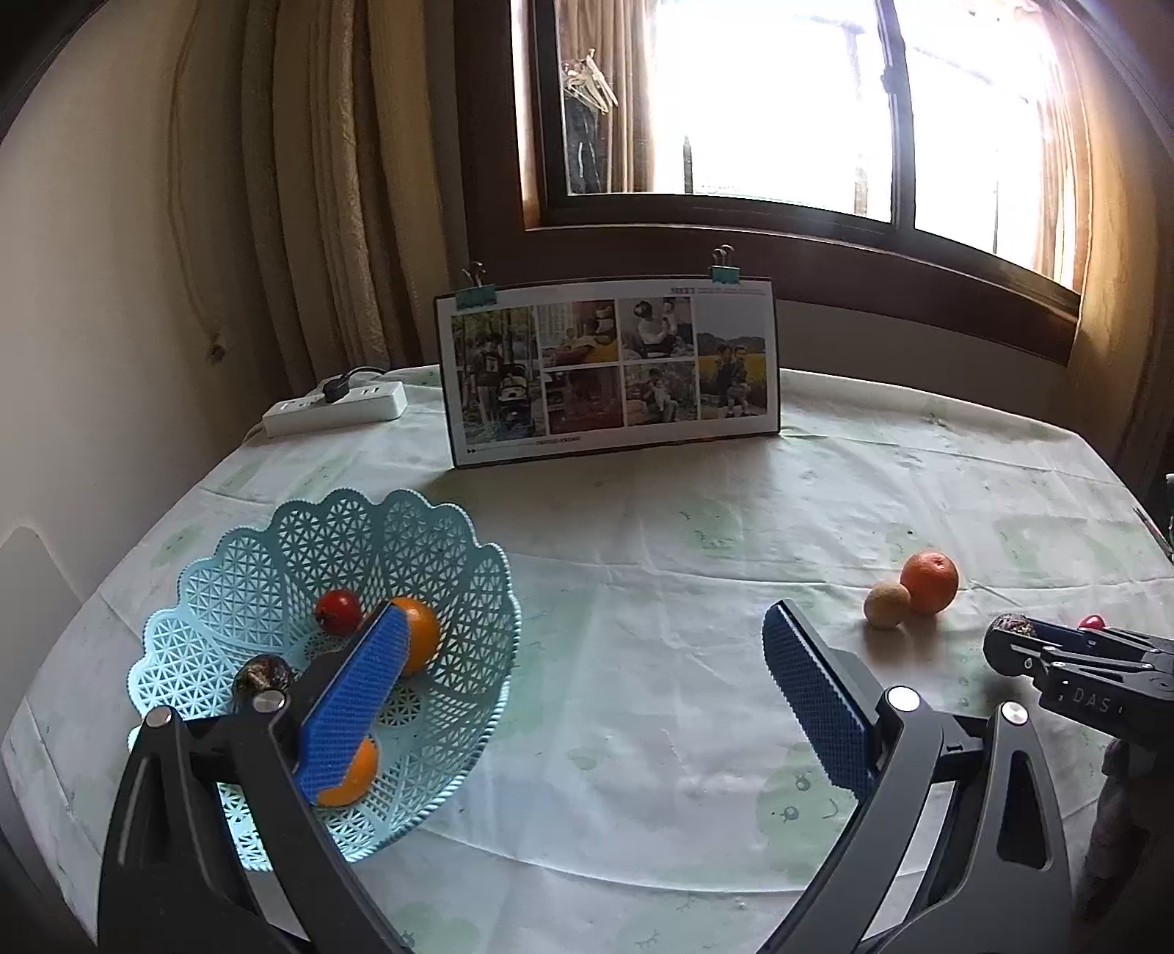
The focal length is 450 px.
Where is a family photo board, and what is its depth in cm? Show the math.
Location: (633, 362)
Endpoints: (601, 281), (619, 448)
Apparent span = sqrt((619 - 601)^2 + (448 - 281)^2) = 168 px
Physical span: about 13.9 cm
Distance from the camera = focal length * physical span / apparent span = 450 * 13.9 / 168 = 37.2 cm
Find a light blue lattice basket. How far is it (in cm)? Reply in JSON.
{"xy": [246, 601], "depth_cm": 20.9}
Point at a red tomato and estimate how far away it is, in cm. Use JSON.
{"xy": [336, 610], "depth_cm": 21.0}
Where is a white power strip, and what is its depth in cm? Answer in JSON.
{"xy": [373, 402], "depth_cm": 44.6}
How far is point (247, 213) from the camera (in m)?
0.556
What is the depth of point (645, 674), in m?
0.201
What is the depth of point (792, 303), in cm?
65.2
